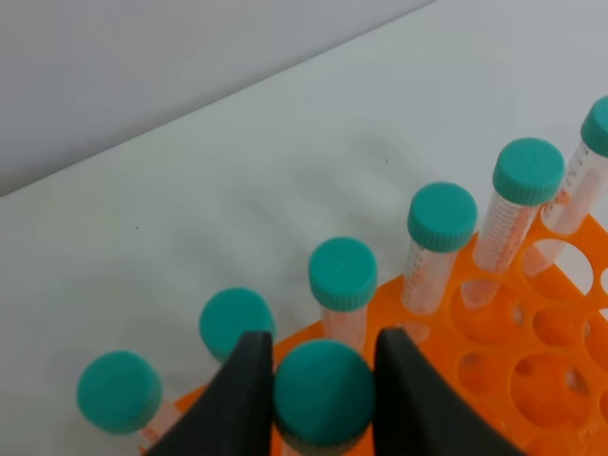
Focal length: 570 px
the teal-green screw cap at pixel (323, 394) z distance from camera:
10.7 cm
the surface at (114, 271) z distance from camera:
31.5 cm
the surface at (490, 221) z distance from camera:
21.5 cm
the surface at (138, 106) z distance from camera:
36.0 cm
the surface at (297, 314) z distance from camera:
29.9 cm
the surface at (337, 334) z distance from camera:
20.4 cm
